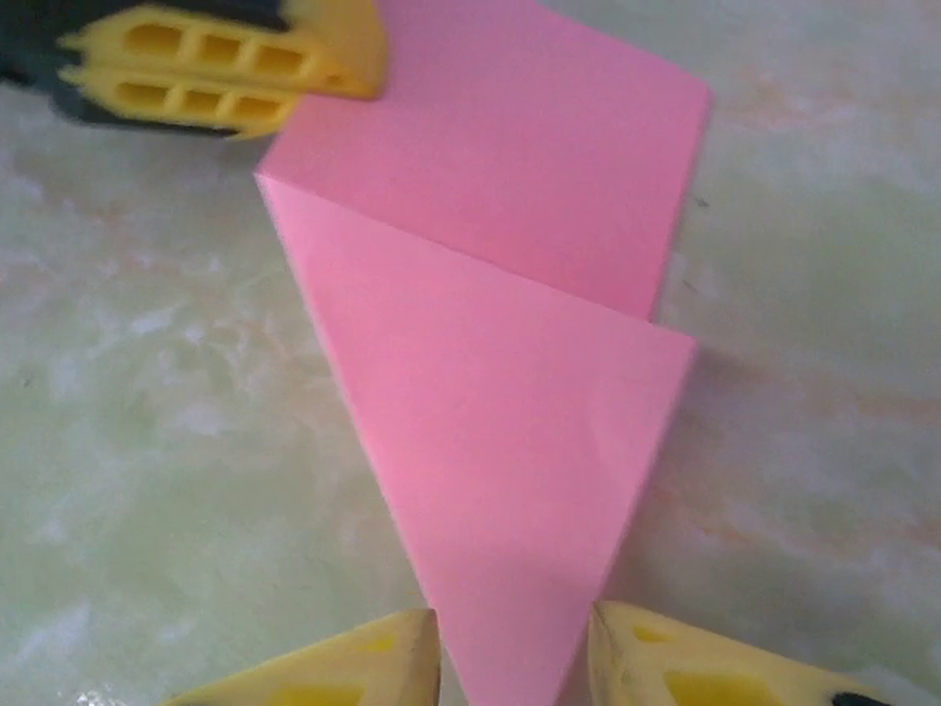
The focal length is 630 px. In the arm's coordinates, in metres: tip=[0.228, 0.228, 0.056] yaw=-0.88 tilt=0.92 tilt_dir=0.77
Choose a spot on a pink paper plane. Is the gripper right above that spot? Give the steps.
Pink paper plane: pixel (476, 218)
Spot straight below the gripper: (531, 654)
Offset right in the image ~ -0.008 m
Offset up in the image ~ 0.095 m
Image right, in the arm's axes = (cos(yaw), sin(yaw)) = (cos(-0.88), sin(-0.88)) = (0.637, -0.771)
Image up, in the arm's axes = (-sin(yaw), cos(yaw)) = (0.771, 0.637)
Move = offset right * image right + offset up * image up = -0.008 * (0.637, -0.771) + 0.095 * (0.771, 0.637) = (0.068, 0.067) m
Target = tip + move = (0.228, 0.228) + (0.068, 0.067) = (0.296, 0.295) m
Distance to move = sqrt(0.068**2 + 0.067**2) = 0.095 m
Lined up (within 0.02 m)? 0.095 >= 0.02, so no
